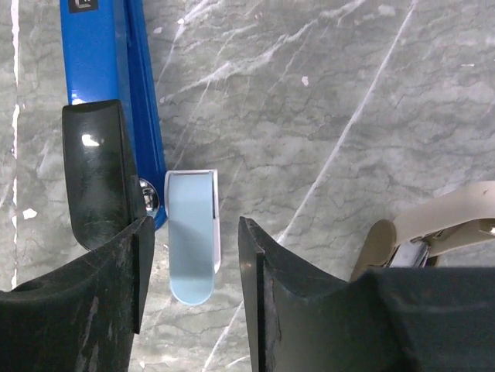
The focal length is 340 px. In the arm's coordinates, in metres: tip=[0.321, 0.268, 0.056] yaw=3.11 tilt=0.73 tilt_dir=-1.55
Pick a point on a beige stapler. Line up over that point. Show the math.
Beige stapler: at (476, 215)
Spot straight below the gripper: (198, 219)
Error right in the image: about 0.110 m
Error up in the image: about 0.009 m
Image right, in the arm's axes = (cos(yaw), sin(yaw)) = (cos(3.11), sin(3.11)) = (-1.000, 0.032)
Image up, in the arm's axes = (-sin(yaw), cos(yaw)) = (-0.032, -1.000)
Move = error right * image right + error up * image up = 0.110 * (-1.000, 0.032) + 0.009 * (-0.032, -1.000) = (-0.110, -0.005) m
Goal = tip + move = (0.321, 0.268) + (-0.110, -0.005) = (0.211, 0.263) m
Distance to move = sqrt((-0.110)^2 + (-0.005)^2) = 0.110 m
Lined up already (within 0.02 m)? 0.110 >= 0.02, so no
